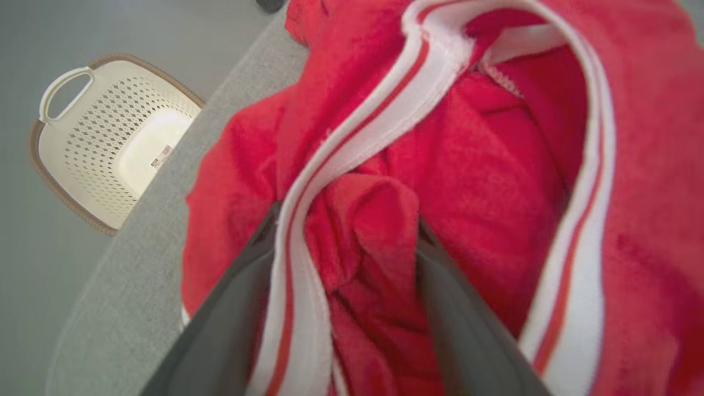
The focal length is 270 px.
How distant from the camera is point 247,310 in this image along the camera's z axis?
0.071m

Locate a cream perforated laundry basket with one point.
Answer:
(104, 142)

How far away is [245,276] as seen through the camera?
0.245 feet

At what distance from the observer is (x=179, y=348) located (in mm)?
58

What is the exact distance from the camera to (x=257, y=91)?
17.1cm

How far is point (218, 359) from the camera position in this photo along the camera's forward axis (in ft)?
0.196

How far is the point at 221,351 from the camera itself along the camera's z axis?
6.1 centimetres

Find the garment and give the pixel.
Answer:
(483,181)

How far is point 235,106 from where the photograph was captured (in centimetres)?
16.9
